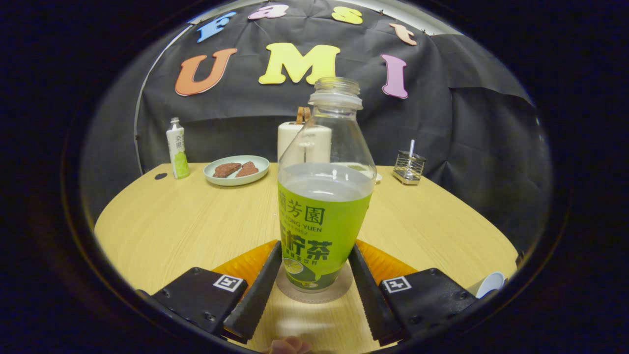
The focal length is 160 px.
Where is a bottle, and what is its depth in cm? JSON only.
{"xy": [326, 166], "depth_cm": 8.5}
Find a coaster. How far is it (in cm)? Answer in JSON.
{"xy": [335, 291], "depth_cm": 13.1}
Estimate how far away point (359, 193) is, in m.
0.086
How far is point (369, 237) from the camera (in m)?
0.236
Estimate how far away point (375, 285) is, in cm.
6.8
